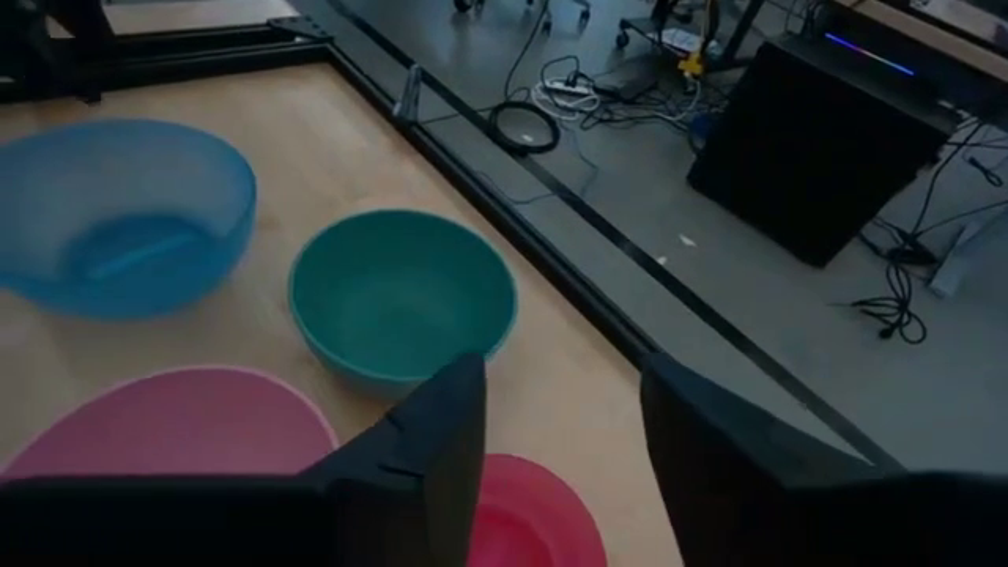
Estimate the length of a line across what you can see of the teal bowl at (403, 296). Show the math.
True size ≈ 14.6 cm
Edges: (306, 338), (496, 252)
Size in pixels = √((496 − 306)² + (338 − 252)²) = 209 px
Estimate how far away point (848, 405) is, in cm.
152.1
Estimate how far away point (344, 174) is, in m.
0.517
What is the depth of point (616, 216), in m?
1.865
